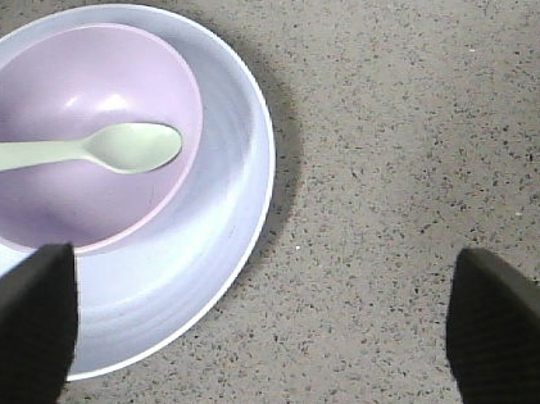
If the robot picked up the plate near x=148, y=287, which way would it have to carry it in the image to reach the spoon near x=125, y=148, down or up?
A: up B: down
A: up
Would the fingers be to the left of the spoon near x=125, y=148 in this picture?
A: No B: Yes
A: No
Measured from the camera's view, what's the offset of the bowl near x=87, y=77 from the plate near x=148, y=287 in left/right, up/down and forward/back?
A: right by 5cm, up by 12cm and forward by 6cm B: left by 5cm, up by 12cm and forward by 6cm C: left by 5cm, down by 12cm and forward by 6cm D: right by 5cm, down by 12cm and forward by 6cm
B: left by 5cm, up by 12cm and forward by 6cm
